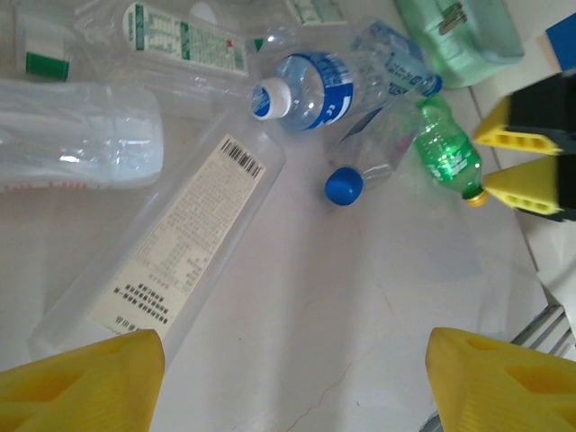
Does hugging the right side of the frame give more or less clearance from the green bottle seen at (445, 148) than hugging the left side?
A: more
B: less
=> B
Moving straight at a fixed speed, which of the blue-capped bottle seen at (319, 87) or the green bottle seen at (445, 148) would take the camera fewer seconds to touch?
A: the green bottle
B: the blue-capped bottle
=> B
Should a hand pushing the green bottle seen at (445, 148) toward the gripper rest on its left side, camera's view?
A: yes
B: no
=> B
